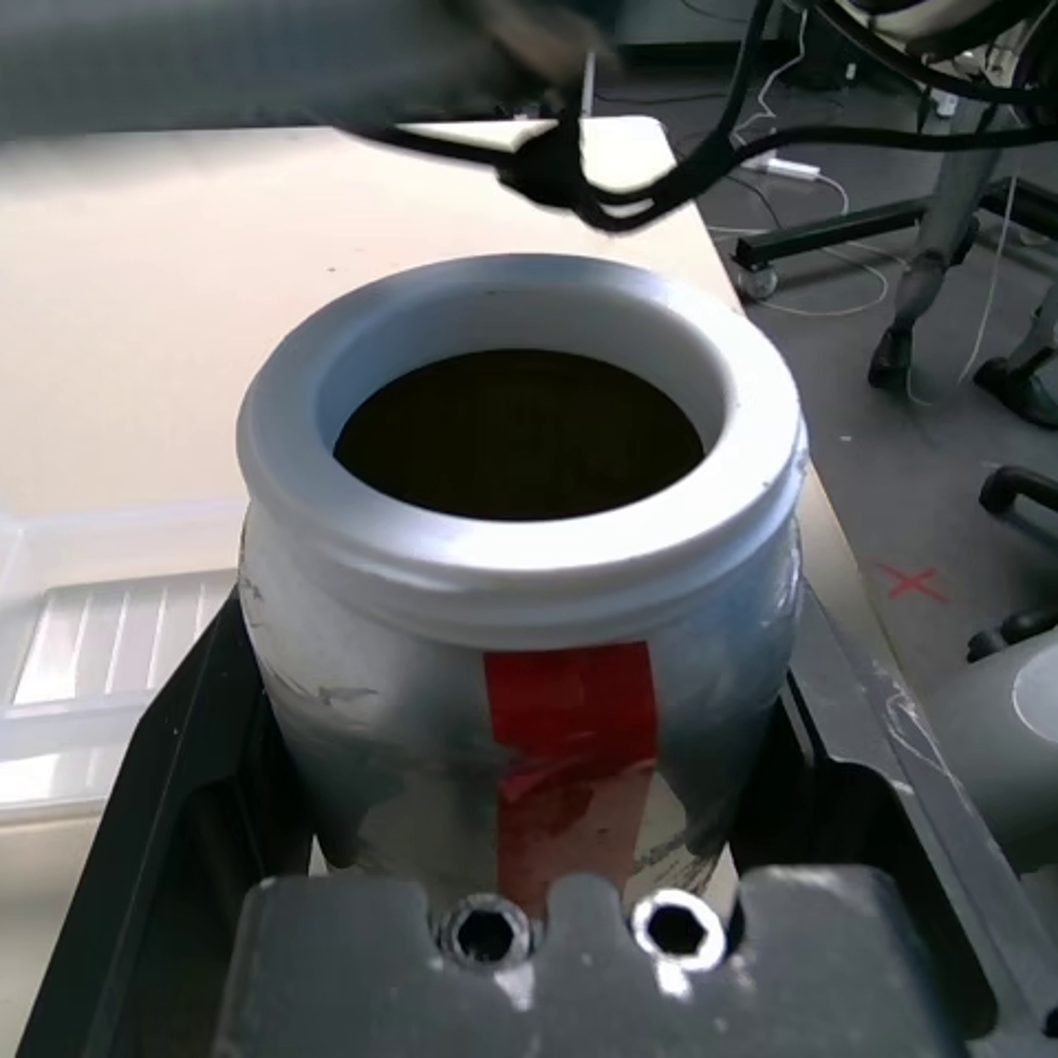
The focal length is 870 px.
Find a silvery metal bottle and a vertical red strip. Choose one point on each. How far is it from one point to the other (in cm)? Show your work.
Silvery metal bottle: at (523, 699), depth ~ 7.4 cm
Vertical red strip: at (574, 710), depth ~ 7.4 cm
Difference in the image plane ~ 0.4 cm
Depth difference = 7.4 - 7.4 = 0.0 cm
Total distance = sqrt(difference in the image plane**2 + depth difference**2) = sqrt(0.4**2 + 0.0**2) = 0.4 cm
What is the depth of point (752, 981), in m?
0.06
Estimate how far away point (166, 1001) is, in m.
0.08
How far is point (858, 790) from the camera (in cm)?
8.4
